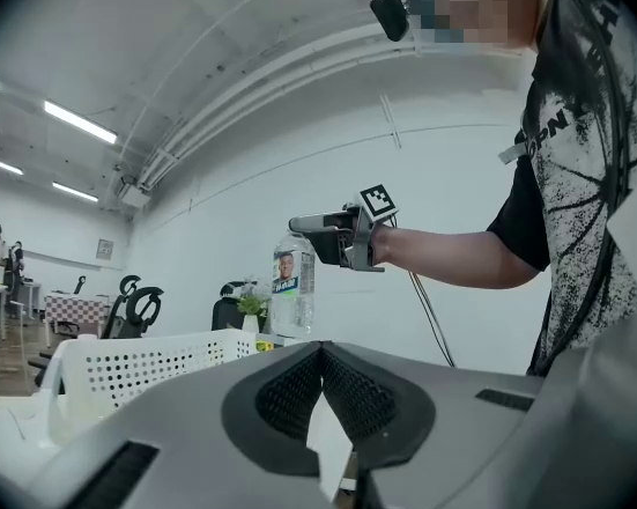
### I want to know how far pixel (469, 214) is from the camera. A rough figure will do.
83 cm.

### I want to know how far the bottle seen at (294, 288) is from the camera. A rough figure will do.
27 cm.

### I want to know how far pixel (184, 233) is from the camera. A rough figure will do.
203 cm.

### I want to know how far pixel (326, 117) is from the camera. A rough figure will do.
138 cm.

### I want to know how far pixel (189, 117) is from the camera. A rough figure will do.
177 cm.

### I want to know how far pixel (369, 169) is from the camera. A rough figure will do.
113 cm.

